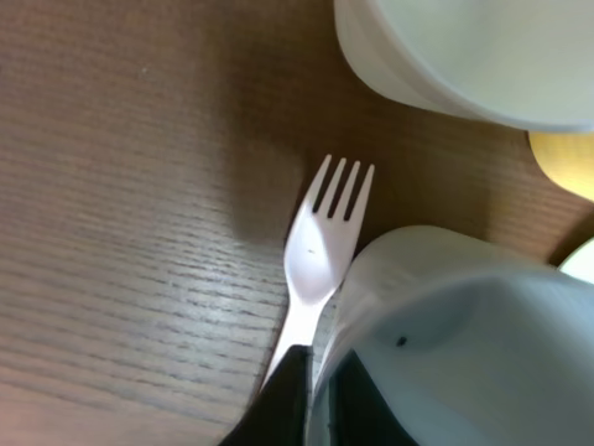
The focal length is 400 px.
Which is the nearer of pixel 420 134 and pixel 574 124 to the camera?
pixel 574 124

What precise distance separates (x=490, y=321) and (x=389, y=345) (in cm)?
3.9

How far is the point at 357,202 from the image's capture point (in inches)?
6.01

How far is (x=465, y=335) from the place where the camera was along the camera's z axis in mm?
150

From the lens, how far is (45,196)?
5.84 inches

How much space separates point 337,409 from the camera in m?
0.066

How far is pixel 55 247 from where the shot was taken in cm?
15.3

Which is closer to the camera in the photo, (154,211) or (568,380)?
(568,380)

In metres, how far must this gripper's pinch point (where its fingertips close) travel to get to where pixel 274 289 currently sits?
0.066

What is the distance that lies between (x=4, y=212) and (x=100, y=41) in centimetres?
7.1

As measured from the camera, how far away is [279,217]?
0.153 meters

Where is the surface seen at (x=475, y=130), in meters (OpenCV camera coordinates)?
(0.067, -0.035, 0.148)

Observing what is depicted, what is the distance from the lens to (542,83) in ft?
0.229

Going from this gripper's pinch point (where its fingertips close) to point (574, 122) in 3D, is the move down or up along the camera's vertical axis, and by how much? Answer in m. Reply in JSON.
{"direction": "up", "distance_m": 0.051}

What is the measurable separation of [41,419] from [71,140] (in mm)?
115

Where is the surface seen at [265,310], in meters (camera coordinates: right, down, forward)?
(-0.012, 0.035, 0.161)

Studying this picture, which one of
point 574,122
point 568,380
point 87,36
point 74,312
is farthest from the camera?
point 74,312

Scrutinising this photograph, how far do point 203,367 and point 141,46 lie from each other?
0.123 meters

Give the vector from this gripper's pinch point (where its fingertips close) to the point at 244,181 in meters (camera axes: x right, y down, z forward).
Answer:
(-0.023, -0.049, 0.055)

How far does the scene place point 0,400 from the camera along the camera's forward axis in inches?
6.52

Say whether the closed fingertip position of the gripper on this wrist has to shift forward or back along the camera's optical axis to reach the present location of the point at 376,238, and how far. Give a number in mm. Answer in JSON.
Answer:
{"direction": "forward", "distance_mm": 61}

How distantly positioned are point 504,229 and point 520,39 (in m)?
0.100

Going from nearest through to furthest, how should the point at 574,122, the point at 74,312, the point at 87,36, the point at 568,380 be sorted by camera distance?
the point at 574,122 < the point at 568,380 < the point at 87,36 < the point at 74,312

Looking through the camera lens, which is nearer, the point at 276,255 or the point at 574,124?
the point at 574,124

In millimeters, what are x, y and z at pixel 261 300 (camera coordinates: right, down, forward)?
(-14, 31, 160)

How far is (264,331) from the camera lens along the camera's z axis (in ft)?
0.536
